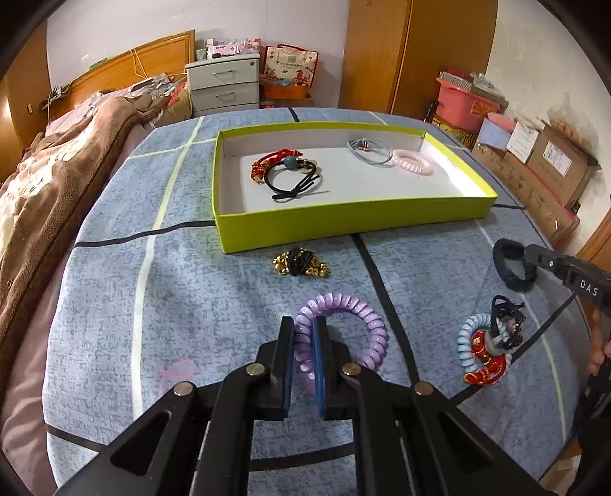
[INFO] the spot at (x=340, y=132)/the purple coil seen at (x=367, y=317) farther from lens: The spot at (x=340, y=132)
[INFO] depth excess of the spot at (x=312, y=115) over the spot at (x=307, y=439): 238 millimeters
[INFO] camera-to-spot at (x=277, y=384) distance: 69 millimeters
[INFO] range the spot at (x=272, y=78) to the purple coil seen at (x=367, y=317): 1640 millimeters
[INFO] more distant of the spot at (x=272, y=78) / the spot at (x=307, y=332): The spot at (x=272, y=78)
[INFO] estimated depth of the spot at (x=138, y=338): 111 millimeters
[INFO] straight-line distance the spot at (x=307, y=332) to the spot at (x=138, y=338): 102 millimeters
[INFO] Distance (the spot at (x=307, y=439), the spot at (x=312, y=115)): 403 millimeters
